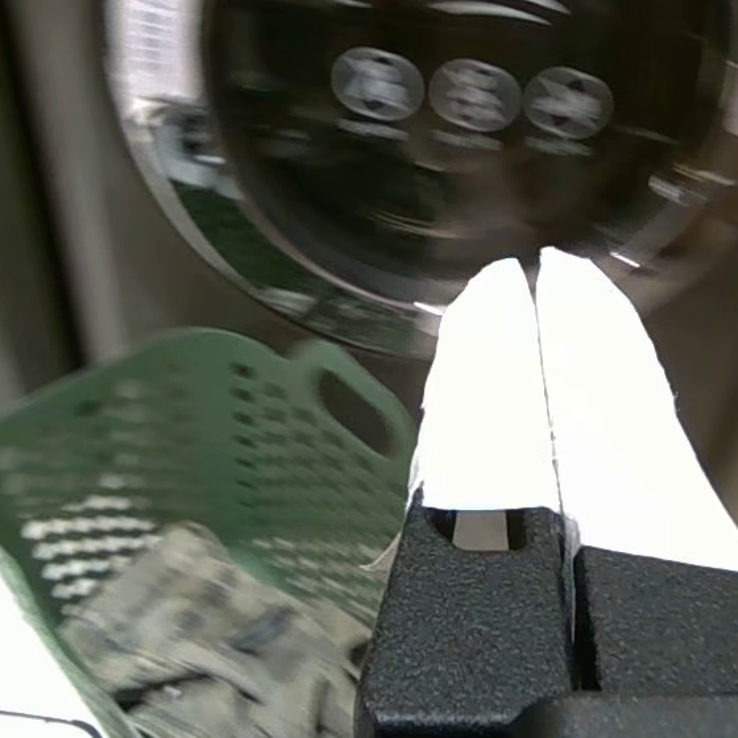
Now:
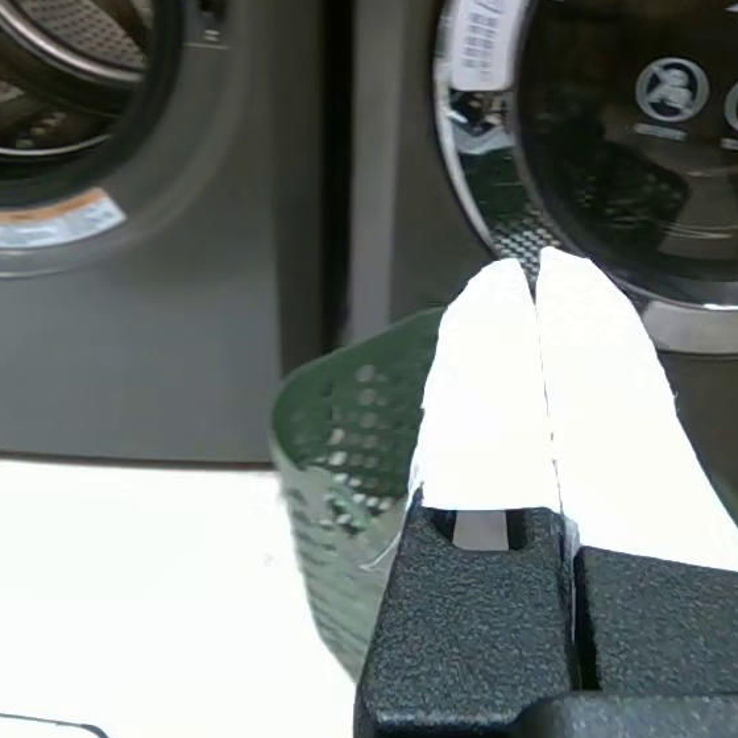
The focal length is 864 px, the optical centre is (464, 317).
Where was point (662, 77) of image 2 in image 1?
[361, 70]
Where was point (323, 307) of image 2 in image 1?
[61, 335]
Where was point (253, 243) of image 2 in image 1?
out of view
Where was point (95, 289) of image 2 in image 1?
out of view
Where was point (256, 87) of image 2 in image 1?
out of view
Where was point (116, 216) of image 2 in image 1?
out of view
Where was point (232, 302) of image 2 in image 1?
out of view
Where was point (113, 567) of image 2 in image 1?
out of view
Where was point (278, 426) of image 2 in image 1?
out of view
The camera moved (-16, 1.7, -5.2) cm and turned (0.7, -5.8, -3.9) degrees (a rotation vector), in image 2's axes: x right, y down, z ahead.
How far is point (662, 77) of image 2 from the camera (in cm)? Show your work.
In image 1: (361, 70)
Lens distortion: small
With the camera's turn undone = (361, 70) rotated by (-0.7, 5.8, 3.9) degrees = (466, 79)
Parallax in x = 466 - 662 = -196 px
Pixels from centre = 466 - 464 = 2 px
Depth = (focal length * move right - pixels from centre * move ahead) / parallax = (864 * (-16) - 2 * (-5.2)) / (-196) = (-13824 - (-10.4)) / (-196) = -13813.6 / (-196) = 70.5 cm
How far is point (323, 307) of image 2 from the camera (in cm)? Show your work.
In image 1: (61, 335)
Lens distortion: small
With the camera's turn undone = (61, 335) rotated by (-0.7, 5.8, 3.9) degrees = (162, 321)
Parallax in x = 162 - 323 = -161 px
Pixels from centre = 162 - 464 = -302 px
Depth = (focal length * move right - pixels from centre * move ahead) / parallax = (864 * (-16) - (-302) * (-5.2)) / (-161) = (-13824 - 1570.4) / (-161) = -15394.4 / (-161) = 95.6 cm
